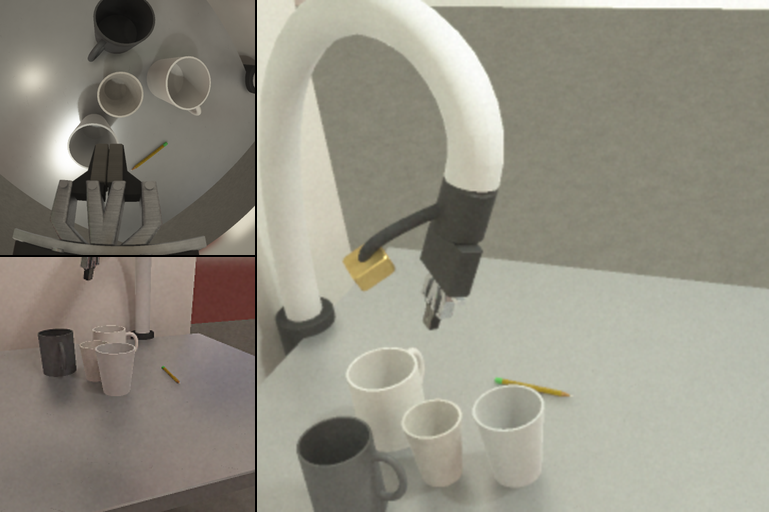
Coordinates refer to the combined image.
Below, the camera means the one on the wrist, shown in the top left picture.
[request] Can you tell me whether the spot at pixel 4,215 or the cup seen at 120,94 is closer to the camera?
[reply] the cup seen at 120,94
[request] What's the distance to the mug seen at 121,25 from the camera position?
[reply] 10.3 in
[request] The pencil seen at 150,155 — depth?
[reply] 14.7 in
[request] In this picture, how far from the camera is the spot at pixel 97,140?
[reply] 12.9 in
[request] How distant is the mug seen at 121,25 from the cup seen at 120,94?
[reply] 5.6 in
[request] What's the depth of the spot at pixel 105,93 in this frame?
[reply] 12.0 in
